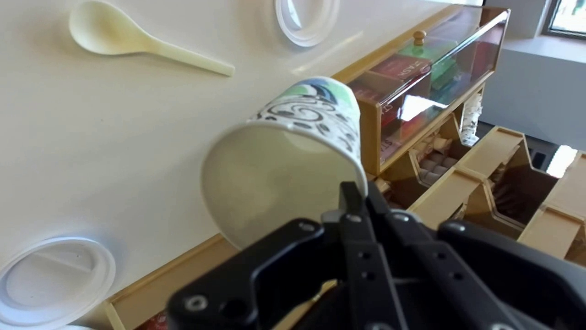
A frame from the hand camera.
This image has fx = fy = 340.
The distance from the camera to point (83, 274) is 31.2 cm.
From where the picture was taken, point (333, 69) is about 45.0 cm away.
In this image, the depth of point (135, 19) is roughly 26.1 cm.
In this photo, of point (332, 105) and point (211, 250), the one closer to the camera is point (332, 105).
The distance between the camera and point (141, 39) comes out to 26.3 cm.
Along the camera's viewing axis, point (330, 40) is 42.2 cm out.
Between point (330, 40) and point (135, 19), the distance is 23.8 cm.
The estimated distance from point (141, 39) to point (83, 274) is 21.9 cm.
